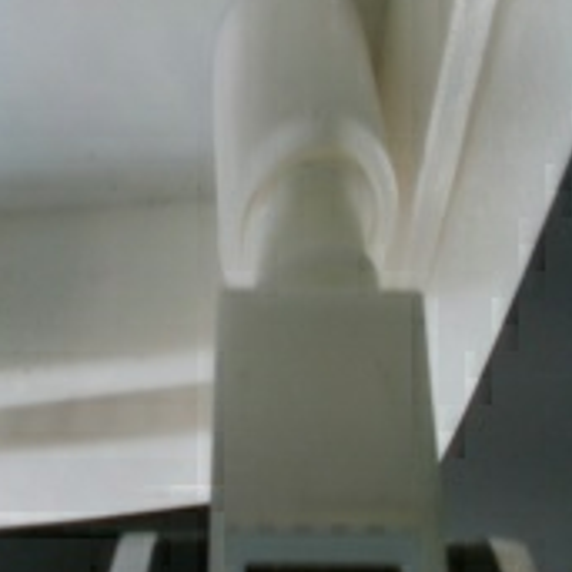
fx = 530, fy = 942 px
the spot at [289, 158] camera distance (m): 0.076
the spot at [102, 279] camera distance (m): 0.106
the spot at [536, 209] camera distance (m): 0.101
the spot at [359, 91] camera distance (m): 0.082
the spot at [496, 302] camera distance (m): 0.113
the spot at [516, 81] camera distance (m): 0.087
